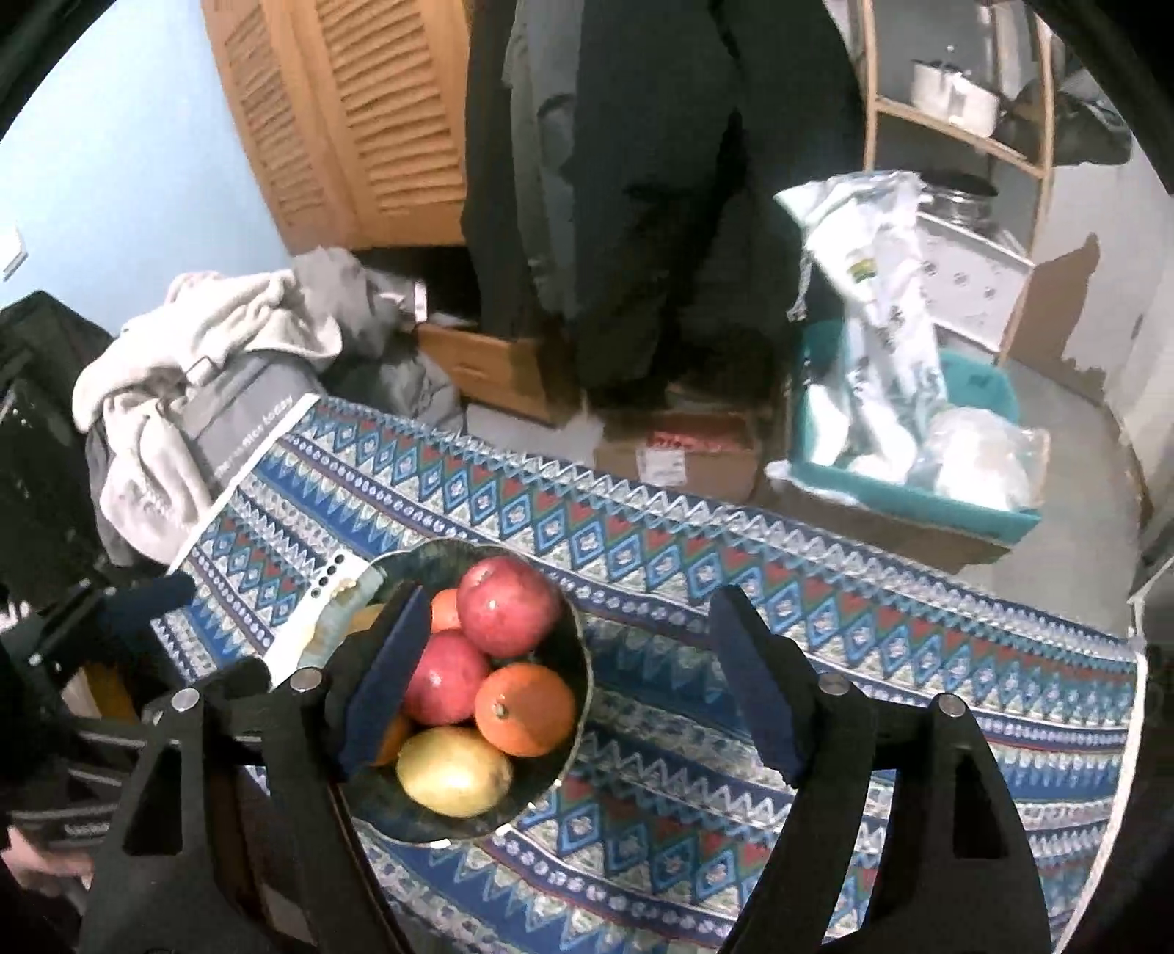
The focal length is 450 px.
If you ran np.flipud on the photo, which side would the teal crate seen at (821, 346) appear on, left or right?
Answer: Right.
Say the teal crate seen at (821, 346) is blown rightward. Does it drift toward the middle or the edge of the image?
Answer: The edge.
